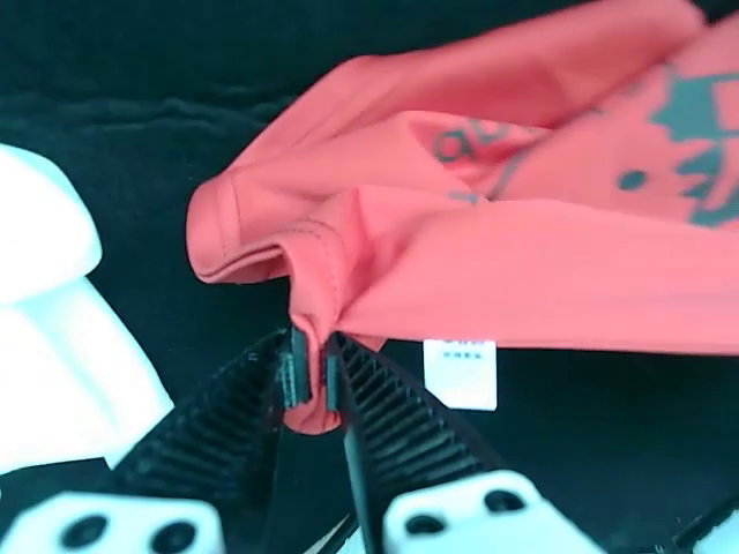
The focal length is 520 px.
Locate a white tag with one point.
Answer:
(462,373)

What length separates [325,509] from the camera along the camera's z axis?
9.78 inches

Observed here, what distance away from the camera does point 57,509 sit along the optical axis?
0.072m

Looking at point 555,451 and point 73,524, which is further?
point 555,451

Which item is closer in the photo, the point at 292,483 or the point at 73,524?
the point at 73,524

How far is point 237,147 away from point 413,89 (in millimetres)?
74

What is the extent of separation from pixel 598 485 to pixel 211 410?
0.201 metres

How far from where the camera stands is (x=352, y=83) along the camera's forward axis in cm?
19.0

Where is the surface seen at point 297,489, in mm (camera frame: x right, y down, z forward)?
(-34, 101, 247)

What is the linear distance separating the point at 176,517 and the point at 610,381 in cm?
19.8

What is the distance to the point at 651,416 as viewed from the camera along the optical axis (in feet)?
0.737

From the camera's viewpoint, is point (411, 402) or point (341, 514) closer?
point (411, 402)

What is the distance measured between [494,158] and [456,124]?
19 mm

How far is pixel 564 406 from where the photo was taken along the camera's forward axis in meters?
0.226

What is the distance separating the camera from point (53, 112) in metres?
0.210

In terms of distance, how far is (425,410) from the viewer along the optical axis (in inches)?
4.03

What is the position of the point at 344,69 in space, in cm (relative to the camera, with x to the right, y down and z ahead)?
(-0.9, -7.6, 19.3)

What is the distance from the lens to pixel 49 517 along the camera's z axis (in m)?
0.071
